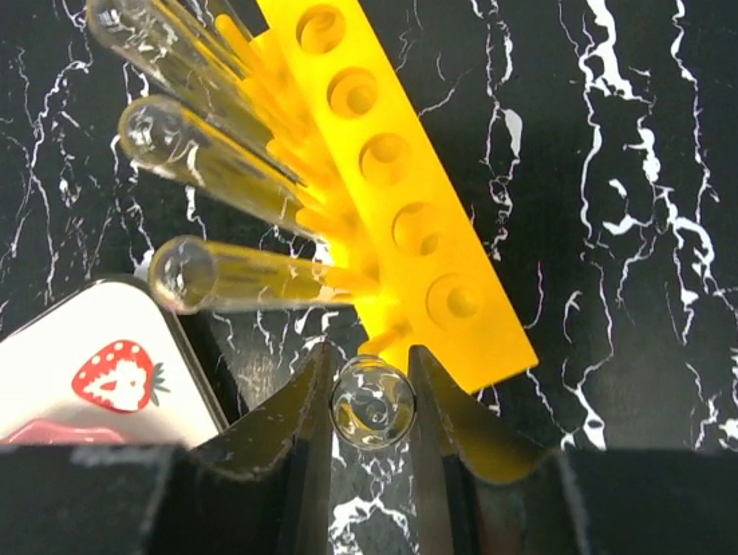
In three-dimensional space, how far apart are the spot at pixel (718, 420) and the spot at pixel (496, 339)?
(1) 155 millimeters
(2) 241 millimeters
1

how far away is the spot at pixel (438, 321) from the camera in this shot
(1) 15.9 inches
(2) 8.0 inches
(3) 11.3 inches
2

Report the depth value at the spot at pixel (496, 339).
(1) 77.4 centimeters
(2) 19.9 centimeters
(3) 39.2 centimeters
2

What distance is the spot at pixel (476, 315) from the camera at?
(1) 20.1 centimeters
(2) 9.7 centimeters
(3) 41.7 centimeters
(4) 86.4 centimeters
1

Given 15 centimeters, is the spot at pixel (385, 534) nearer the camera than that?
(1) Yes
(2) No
2

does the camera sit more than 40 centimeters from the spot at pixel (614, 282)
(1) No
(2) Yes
1

